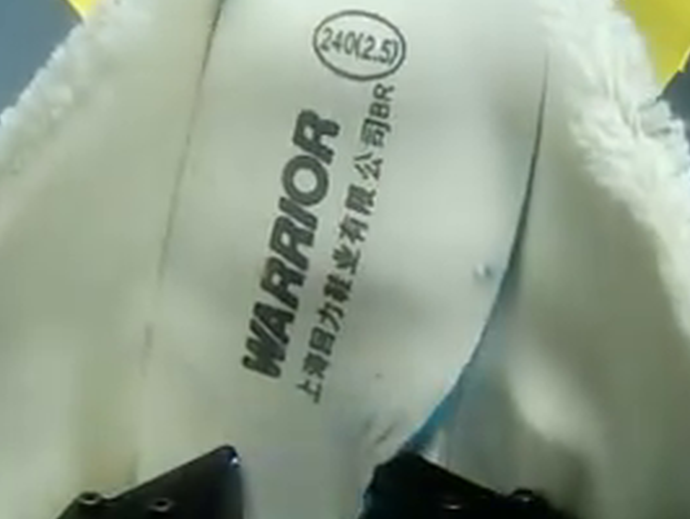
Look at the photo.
The white insole @ 348,214 is how far from the camera in mm? Format: JSON
Answer: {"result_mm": 99}
What's the depth of pixel 24,16 in this frame in mm? Format: JSON
Answer: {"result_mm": 156}
Along the viewing direction, how far away is pixel 260,281 in mm? Format: JSON
Answer: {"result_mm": 105}
please estimate depth for pixel 250,385
(in mm) Format: JSON
Answer: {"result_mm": 107}
